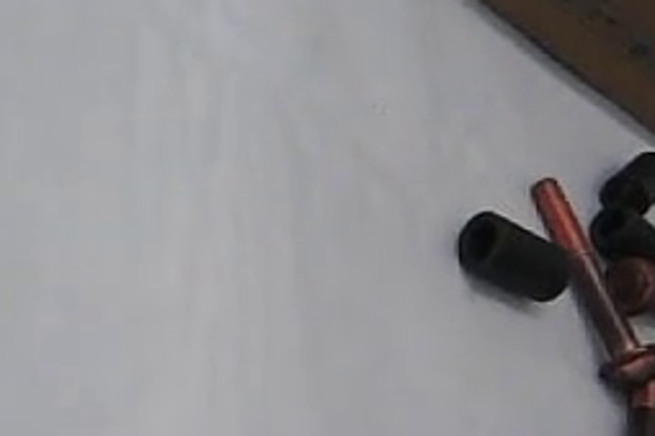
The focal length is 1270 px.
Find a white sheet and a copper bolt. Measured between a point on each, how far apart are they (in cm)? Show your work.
White sheet: pixel (9, 127), depth ~ 26.6 cm
Copper bolt: pixel (633, 365), depth ~ 40.2 cm
Difference across the image ~ 17.2 cm
Depth difference = 40.2 - 26.6 = 13.6 cm
Straight-line distance = sqrt(difference across the image**2 + depth difference**2) = sqrt(17.2**2 + 13.6**2) = 21.9 cm
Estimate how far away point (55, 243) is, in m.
0.263
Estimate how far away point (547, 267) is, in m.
0.382
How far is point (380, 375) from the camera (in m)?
0.323
